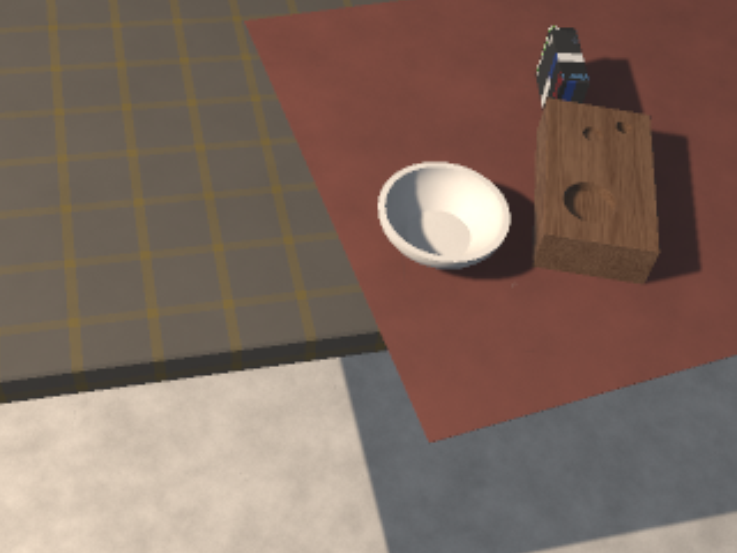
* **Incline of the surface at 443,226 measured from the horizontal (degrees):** 0
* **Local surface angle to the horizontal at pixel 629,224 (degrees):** 0
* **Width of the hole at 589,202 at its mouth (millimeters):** 40
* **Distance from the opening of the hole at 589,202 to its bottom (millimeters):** 9
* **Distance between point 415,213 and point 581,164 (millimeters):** 130
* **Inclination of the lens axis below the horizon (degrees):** 51
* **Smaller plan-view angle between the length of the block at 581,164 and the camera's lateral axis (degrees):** 83
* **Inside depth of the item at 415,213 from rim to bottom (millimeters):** 27
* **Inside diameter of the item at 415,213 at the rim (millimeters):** 85
